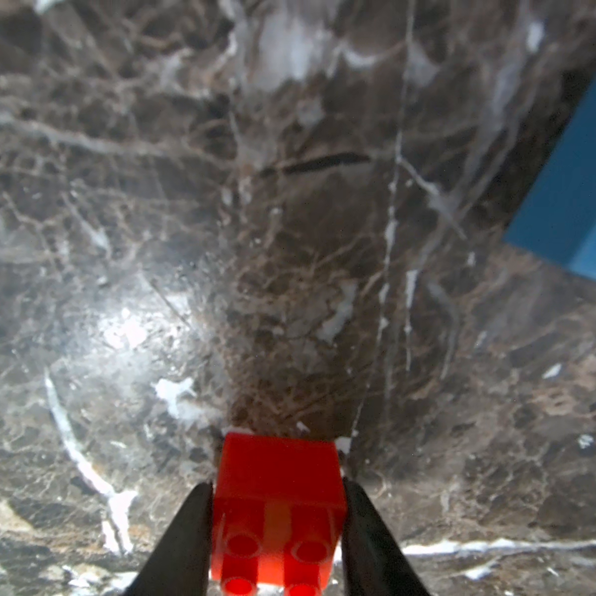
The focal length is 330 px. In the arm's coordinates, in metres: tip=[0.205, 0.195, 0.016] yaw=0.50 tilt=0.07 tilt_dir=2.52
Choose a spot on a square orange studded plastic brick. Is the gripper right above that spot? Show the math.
Square orange studded plastic brick: at (280, 491)
Going straight down, the gripper lands at: (275, 497)
Gap right in the picture: about 0.001 m
Gap up in the picture: about 0.013 m
Picture right, in the arm's axes = (cos(yaw), sin(yaw)) = (cos(0.50), sin(0.50)) = (0.878, 0.479)
Picture up, in the arm's axes = (-sin(yaw), cos(yaw)) = (-0.479, 0.878)
Move = gap right * picture right + gap up * picture up = 0.001 * (0.878, 0.479) + 0.013 * (-0.479, 0.878) = (-0.005, 0.012) m
Goal = tip + move = (0.205, 0.195) + (-0.005, 0.012) = (0.200, 0.207) m
Length of the move = sqrt((-0.005)^2 + 0.012^2) = 0.013 m
Lined up (within 0.02 m)? 0.013 < 0.02, so yes
